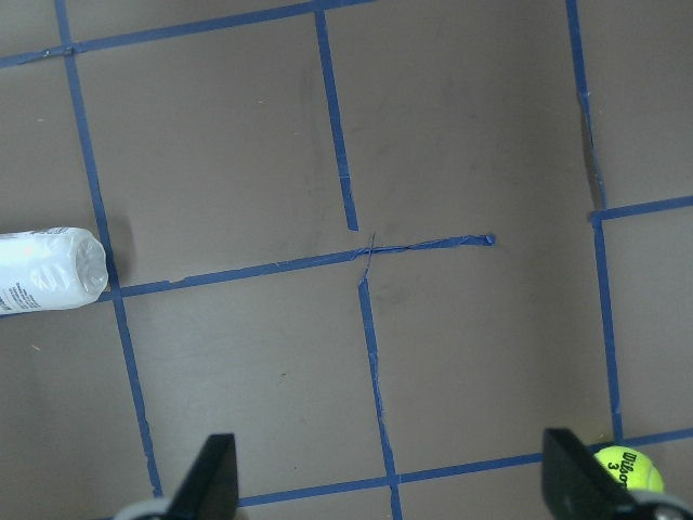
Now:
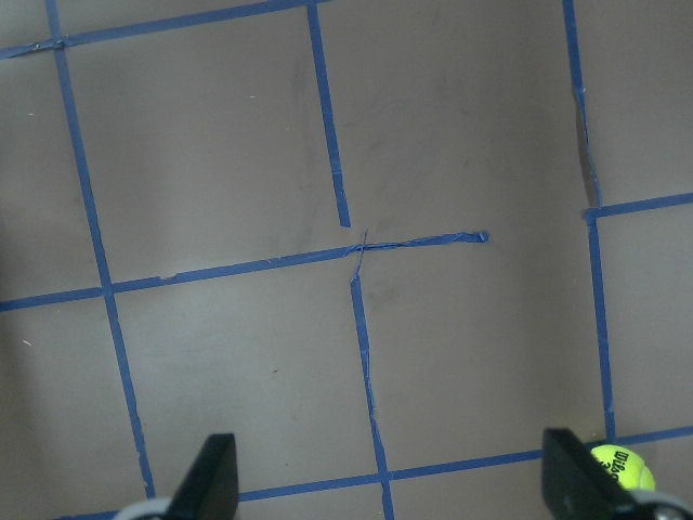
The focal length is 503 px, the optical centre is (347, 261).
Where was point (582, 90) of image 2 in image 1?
[586, 94]
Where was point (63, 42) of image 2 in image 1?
[73, 49]
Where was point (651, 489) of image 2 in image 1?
[658, 490]
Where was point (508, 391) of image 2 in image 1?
[516, 393]
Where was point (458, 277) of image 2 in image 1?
[465, 280]
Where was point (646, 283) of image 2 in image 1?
[652, 284]
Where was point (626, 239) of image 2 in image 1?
[631, 241]
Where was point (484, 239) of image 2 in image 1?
[491, 242]
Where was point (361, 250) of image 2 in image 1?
[368, 254]
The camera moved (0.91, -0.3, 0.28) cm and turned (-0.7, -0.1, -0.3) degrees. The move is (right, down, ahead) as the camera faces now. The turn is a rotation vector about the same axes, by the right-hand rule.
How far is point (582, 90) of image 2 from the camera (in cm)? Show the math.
In image 1: (586, 94)
Lens distortion: small
With the camera's turn undone = (586, 94) rotated by (0.7, 0.1, 0.3) degrees = (589, 88)
Disparity in x = 589 - 582 = 7 px, too small to triangulate
Depth by eye ~ 47.8 cm
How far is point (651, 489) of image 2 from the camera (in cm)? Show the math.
In image 1: (658, 490)
Lens distortion: small
With the camera's turn undone = (658, 490) rotated by (0.7, 0.1, 0.3) degrees = (656, 484)
Disparity in x = 656 - 651 = 5 px, too small to triangulate
Depth by eye ~ 48.3 cm
